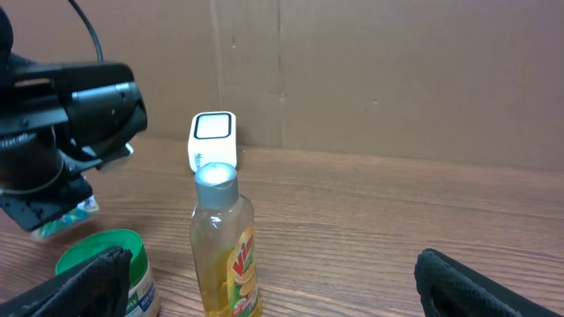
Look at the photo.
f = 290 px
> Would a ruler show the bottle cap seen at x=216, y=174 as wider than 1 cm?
yes
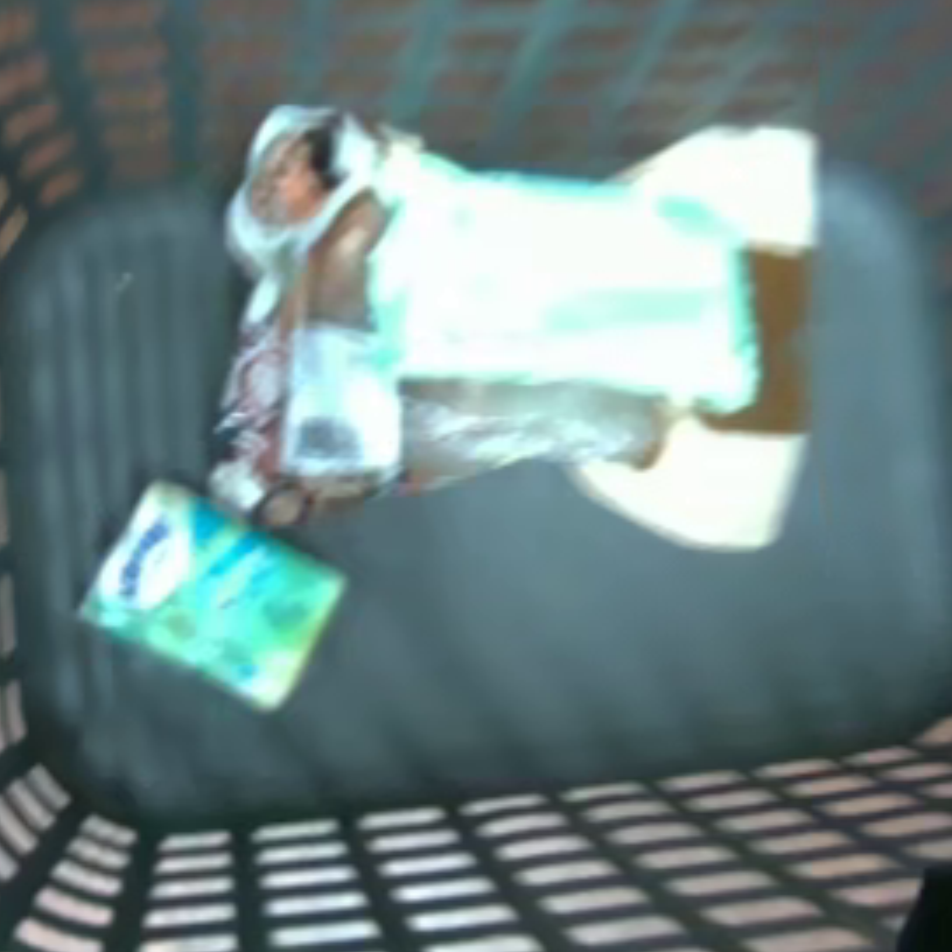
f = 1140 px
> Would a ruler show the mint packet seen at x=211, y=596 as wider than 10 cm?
no
